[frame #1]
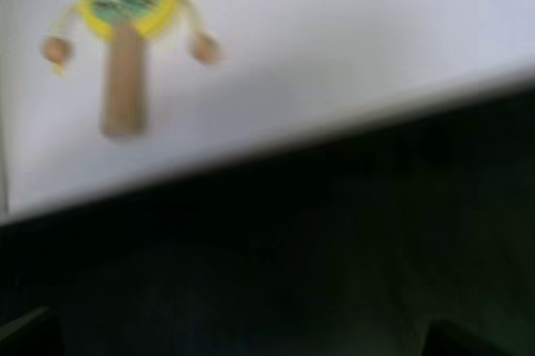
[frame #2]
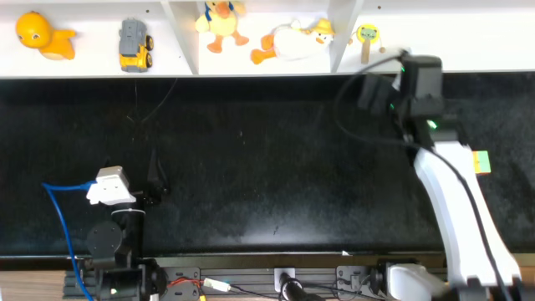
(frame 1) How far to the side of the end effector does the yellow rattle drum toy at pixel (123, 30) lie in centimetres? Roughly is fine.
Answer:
left by 7
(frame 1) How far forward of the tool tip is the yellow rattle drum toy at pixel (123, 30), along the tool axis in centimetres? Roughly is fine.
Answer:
14
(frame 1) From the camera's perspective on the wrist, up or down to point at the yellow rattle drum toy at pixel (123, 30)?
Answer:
up
